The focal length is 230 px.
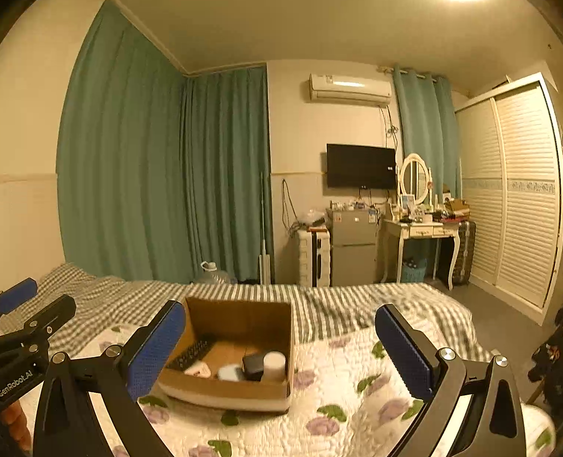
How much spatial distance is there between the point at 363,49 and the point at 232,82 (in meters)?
1.45

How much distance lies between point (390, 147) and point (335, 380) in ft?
7.67

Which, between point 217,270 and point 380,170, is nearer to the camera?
point 217,270

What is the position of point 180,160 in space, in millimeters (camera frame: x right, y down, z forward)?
(-1046, -718, 2144)

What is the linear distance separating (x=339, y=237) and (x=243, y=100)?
5.627 ft

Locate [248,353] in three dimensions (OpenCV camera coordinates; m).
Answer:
(-0.065, 0.245, 0.398)

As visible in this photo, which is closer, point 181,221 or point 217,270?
point 217,270

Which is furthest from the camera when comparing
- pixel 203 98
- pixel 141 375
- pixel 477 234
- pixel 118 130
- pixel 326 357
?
pixel 203 98

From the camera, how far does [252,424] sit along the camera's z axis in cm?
24.9

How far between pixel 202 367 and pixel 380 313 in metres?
0.34

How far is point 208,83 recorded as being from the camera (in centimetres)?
212.6

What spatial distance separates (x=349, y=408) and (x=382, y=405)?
0.06 m

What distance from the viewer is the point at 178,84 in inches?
76.27

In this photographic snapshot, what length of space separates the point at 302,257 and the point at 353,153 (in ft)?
3.68

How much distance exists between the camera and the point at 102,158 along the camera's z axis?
102.6cm

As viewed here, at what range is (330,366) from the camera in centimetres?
35.9

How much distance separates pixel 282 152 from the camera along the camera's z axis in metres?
2.19

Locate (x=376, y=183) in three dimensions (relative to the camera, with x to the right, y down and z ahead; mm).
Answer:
(942, -451, 2099)

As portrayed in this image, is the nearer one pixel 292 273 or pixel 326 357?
pixel 326 357

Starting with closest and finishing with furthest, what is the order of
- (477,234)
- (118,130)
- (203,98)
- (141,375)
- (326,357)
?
(141,375) < (326,357) < (118,130) < (477,234) < (203,98)

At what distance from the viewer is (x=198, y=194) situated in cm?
228.2

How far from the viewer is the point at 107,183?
109.3 cm

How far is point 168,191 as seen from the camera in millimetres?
1896
